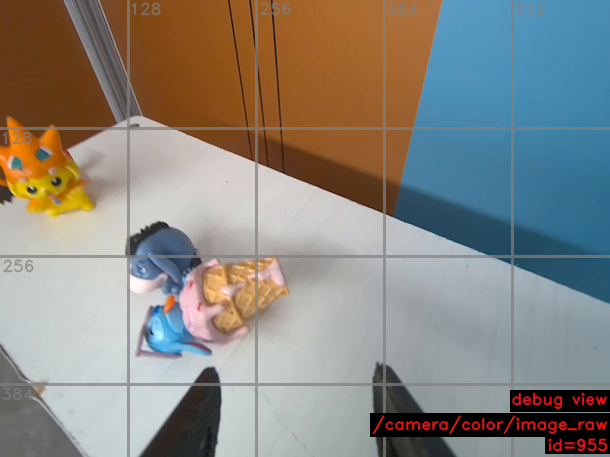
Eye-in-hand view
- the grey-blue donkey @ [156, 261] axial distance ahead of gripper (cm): 7.4
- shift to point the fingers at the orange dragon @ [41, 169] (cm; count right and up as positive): [-16.0, +1.6]
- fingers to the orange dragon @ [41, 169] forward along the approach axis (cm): 12.8
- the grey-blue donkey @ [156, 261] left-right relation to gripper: left
